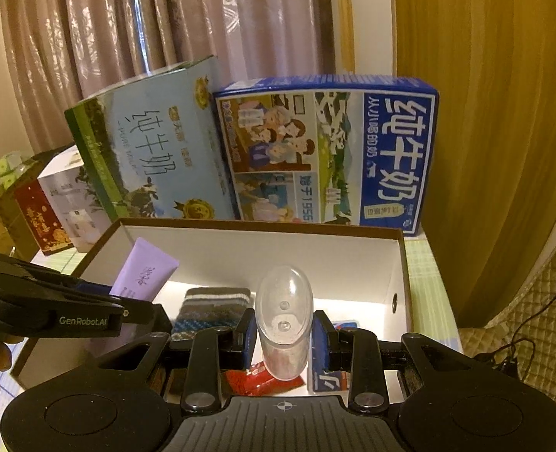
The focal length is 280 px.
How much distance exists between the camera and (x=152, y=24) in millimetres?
947

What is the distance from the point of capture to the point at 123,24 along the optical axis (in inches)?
36.82

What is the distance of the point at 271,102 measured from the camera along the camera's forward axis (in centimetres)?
33.4

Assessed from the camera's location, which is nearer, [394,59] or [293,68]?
[394,59]

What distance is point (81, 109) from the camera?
0.298m

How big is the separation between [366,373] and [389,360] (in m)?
0.022

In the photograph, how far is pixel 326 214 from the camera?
424mm

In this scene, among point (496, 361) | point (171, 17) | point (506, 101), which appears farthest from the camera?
point (171, 17)

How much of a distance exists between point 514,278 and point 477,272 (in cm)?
16.6

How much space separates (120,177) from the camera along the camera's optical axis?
0.370 meters

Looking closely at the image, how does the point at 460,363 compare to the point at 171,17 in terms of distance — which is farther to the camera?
the point at 171,17

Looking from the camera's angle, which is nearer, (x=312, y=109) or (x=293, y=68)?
(x=312, y=109)

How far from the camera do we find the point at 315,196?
407mm

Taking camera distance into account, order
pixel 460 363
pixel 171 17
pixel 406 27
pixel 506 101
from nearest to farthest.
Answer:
pixel 460 363
pixel 406 27
pixel 506 101
pixel 171 17

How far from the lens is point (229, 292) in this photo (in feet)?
1.145

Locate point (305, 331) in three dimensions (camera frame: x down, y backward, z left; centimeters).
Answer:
(4.8, -12.6, -1.2)

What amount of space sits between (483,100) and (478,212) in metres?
0.240

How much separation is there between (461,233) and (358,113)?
39.2 centimetres

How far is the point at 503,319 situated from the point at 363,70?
72.5 centimetres

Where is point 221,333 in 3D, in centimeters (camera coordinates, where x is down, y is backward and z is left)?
(3.7, -9.3, 2.0)

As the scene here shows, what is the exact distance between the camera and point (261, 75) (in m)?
1.121

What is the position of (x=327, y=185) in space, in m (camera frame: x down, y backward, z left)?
(-0.056, -0.393, -0.068)

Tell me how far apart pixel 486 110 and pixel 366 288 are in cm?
37.7
